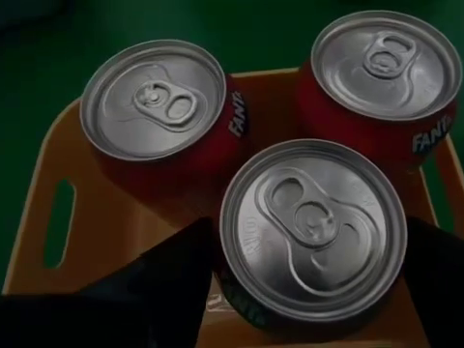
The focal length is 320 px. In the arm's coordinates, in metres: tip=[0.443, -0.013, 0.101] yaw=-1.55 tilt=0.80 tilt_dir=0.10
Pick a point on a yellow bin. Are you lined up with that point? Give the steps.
Yellow bin: pixel (37, 232)
Spot straight below the gripper: (300, 229)
Gap right in the picture ≈ -0.130 m
Gap up in the picture ≈ 0.010 m
Picture right, in the arm's axes = (cos(yaw), sin(yaw)) = (cos(-1.55), sin(-1.55)) = (0.021, -1.000)
Picture up, in the arm's axes = (-sin(yaw), cos(yaw)) = (1.000, 0.021)
Move = gap right · picture right + gap up · picture up = -0.130 · (0.021, -1.000) + 0.010 · (1.000, 0.021) = (0.007, 0.130) m
Goal = tip + move = (0.443, -0.013) + (0.007, 0.130) = (0.450, 0.117) m
Length of the move = √(0.007² + 0.130²) = 0.130 m
Lined up (within 0.02 m)? 0.130 ≥ 0.02, so no
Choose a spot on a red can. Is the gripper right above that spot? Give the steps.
Red can: pixel (313, 233)
Spot straight below the gripper: (300, 229)
Gap right in the picture ≈ 0.003 m
Gap up in the picture ≈ -0.009 m
Picture right, in the arm's axes = (cos(yaw), sin(yaw)) = (cos(-1.55), sin(-1.55)) = (0.021, -1.000)
Picture up, in the arm's axes = (-sin(yaw), cos(yaw)) = (1.000, 0.021)
Move = gap right · picture right + gap up · picture up = 0.003 · (0.021, -1.000) + (-0.009) · (1.000, 0.021) = (-0.009, -0.003) m
Goal = tip + move = (0.443, -0.013) + (-0.009, -0.003) = (0.434, -0.016) m
Length of the move = √((-0.009)² + (-0.003)²) = 0.009 m
Lined up (within 0.02 m)? 0.009 < 0.02, so yes
